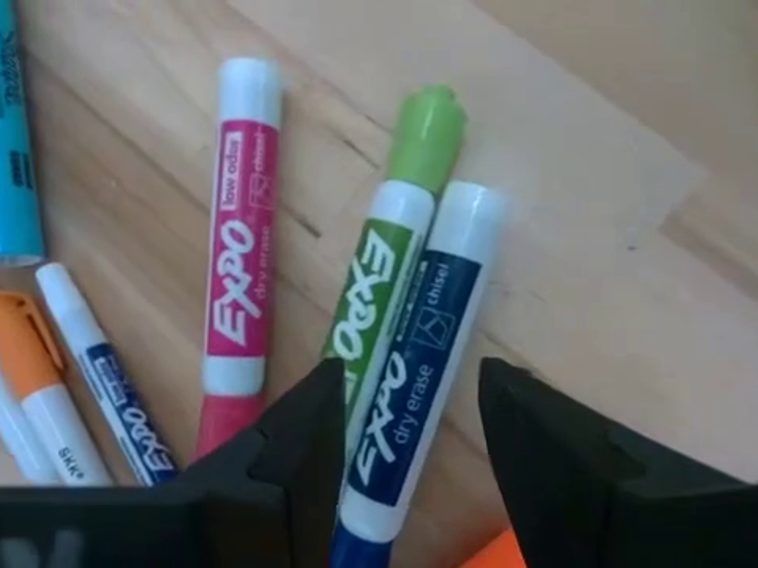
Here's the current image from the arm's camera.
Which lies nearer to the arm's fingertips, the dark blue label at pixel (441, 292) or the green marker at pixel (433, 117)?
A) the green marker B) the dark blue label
B

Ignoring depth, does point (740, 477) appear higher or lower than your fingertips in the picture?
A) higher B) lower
B

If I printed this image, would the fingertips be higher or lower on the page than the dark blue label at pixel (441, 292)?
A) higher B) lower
B

